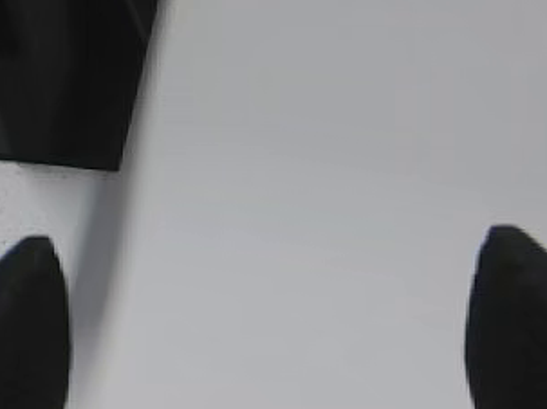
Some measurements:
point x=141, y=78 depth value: 43.7 cm
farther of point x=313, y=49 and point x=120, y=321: point x=313, y=49
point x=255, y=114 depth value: 42.9 cm
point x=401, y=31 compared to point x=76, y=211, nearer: point x=76, y=211
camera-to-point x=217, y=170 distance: 41.1 cm
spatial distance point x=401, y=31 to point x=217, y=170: 13.2 cm
